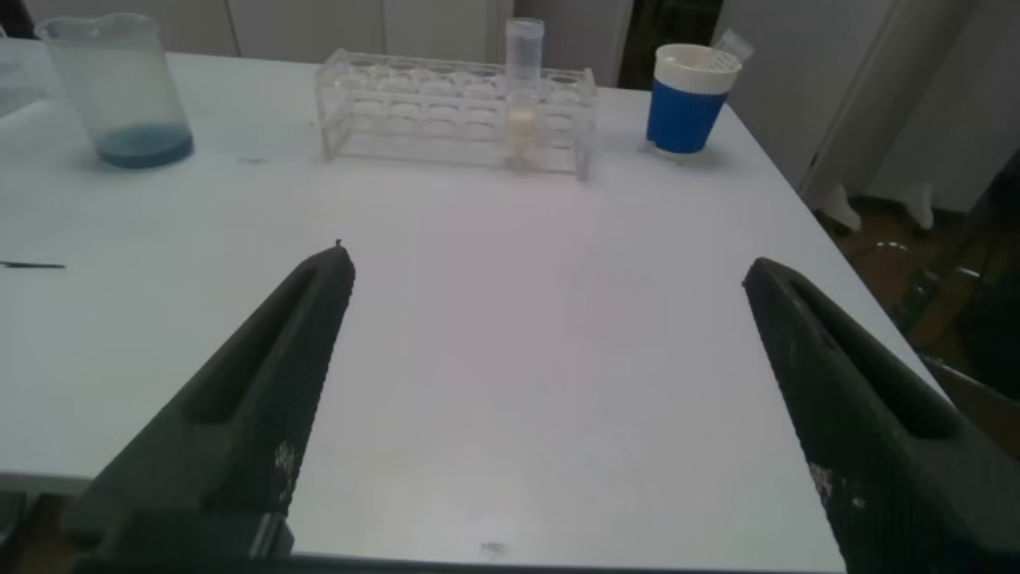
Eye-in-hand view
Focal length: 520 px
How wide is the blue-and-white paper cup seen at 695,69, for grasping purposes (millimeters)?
About 63 mm.

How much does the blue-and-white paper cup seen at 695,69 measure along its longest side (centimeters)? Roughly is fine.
About 10 cm.

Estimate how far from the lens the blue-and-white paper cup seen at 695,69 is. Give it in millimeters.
About 447 mm.

